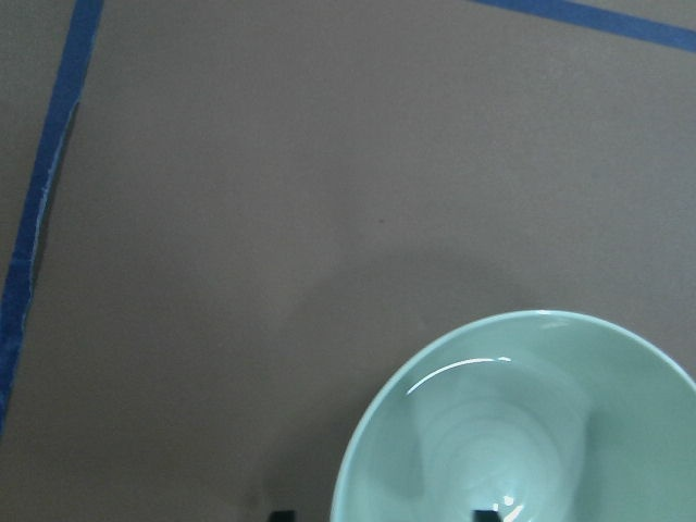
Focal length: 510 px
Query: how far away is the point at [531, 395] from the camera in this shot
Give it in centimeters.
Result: About 17.7 cm
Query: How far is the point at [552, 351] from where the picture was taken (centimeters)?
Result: About 16.8 cm
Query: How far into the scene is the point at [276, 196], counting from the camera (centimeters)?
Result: About 18.3 cm
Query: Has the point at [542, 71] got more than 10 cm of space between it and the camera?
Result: Yes
